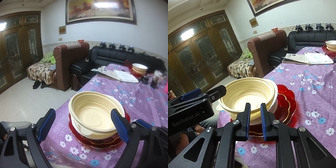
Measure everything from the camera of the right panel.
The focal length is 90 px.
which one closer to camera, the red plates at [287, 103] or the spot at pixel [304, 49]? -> the red plates at [287, 103]
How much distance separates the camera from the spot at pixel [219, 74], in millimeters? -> around 2973 mm
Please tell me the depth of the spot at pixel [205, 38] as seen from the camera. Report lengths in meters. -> around 2.372 m
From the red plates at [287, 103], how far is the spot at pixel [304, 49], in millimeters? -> around 586 mm
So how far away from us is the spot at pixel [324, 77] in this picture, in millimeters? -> around 264 mm
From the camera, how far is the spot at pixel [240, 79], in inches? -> around 10.6 in
